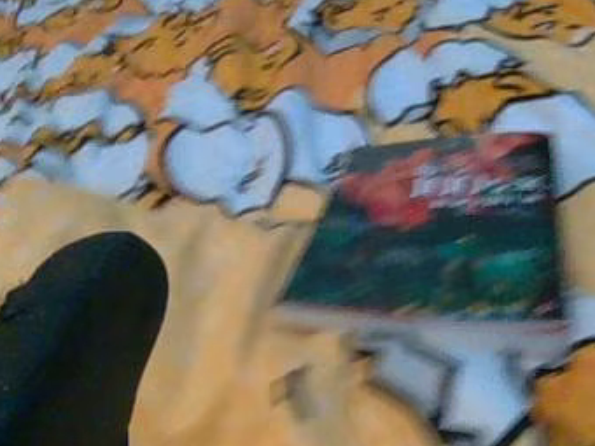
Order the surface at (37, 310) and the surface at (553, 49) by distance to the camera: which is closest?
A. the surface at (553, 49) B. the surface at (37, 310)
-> B
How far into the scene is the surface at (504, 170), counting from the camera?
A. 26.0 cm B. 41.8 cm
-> B
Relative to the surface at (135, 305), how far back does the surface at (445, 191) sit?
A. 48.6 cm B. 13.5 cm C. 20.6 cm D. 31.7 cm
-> D
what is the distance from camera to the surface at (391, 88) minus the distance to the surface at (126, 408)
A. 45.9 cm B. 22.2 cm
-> A
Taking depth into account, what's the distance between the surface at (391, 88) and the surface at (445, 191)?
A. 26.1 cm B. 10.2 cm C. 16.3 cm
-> C
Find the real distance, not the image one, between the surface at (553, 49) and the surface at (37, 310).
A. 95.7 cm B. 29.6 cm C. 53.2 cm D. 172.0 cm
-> C
